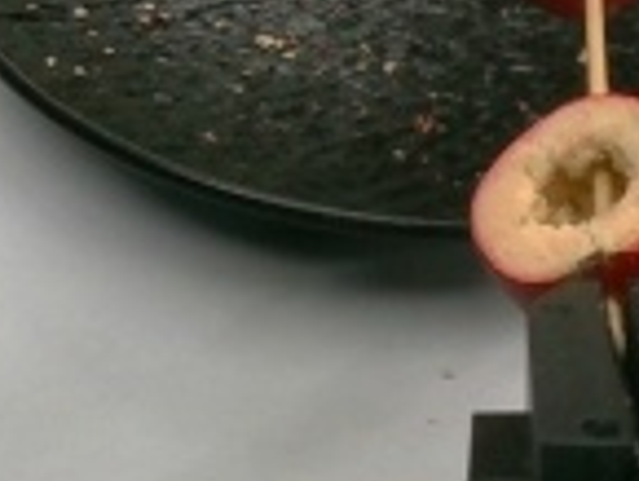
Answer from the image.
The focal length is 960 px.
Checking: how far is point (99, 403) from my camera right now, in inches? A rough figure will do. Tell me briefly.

The distance between the lens and point (99, 403) is 7 in.

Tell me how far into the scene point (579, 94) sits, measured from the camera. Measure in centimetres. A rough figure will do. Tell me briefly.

In camera coordinates, point (579, 94) has a depth of 21 cm.

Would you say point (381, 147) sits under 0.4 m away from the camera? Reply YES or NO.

YES

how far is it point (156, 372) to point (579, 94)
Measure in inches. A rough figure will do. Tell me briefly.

From point (156, 372) to point (579, 94) it is 4 in.

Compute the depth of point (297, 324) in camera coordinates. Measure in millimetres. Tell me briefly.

In this image, the depth of point (297, 324) is roughly 176 mm.

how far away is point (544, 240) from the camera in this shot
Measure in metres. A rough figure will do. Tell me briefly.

The camera is separated from point (544, 240) by 0.10 m.

